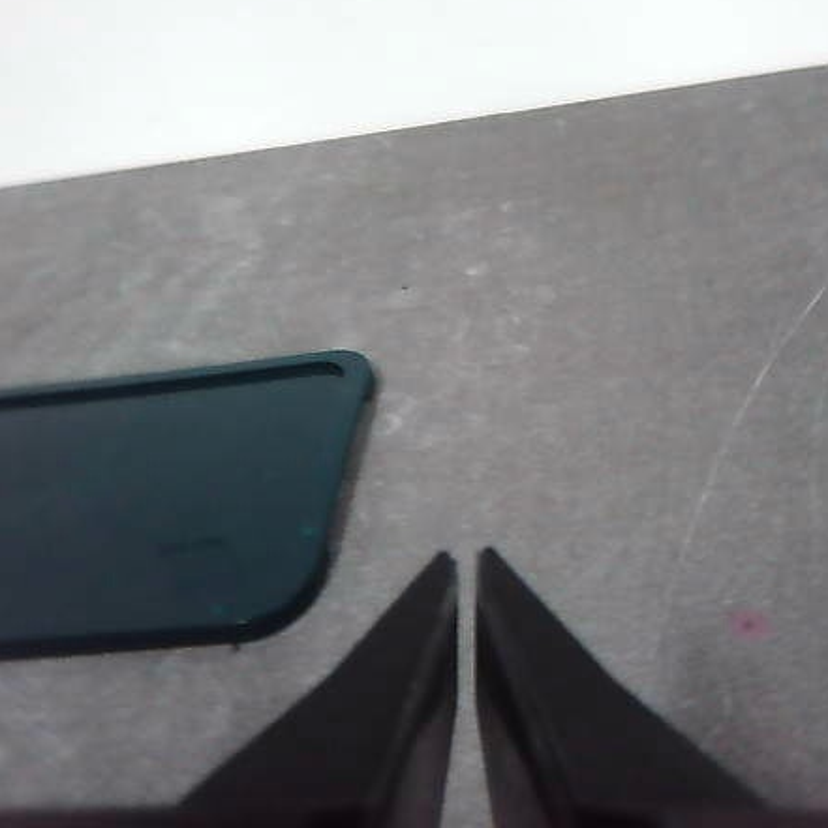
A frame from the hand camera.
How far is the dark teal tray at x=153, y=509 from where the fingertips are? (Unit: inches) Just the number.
9.6
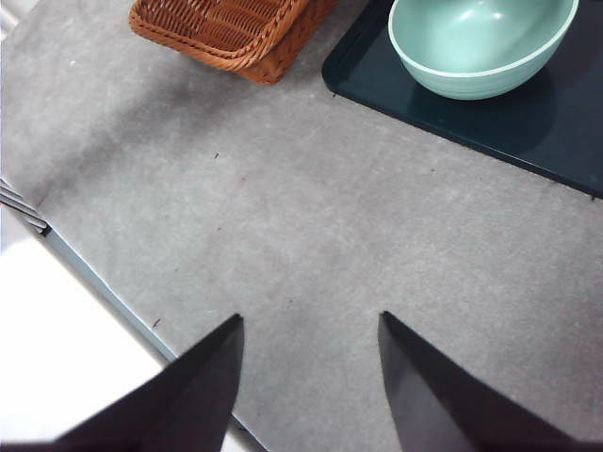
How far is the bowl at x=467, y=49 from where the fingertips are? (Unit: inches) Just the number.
12.0
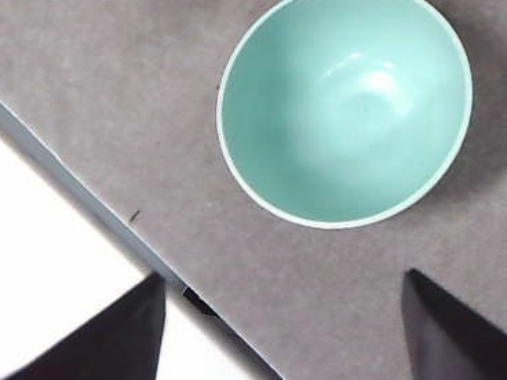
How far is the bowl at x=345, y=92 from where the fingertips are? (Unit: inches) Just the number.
9.0
